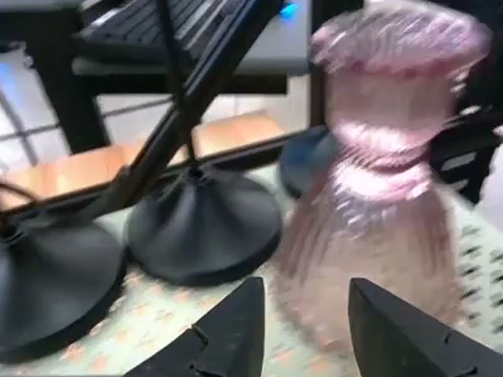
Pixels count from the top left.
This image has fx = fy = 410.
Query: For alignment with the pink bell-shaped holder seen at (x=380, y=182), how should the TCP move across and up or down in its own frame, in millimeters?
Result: 21 millimeters right, then 26 millimeters up
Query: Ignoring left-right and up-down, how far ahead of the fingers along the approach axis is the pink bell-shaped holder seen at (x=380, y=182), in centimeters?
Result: 1.9 centimeters
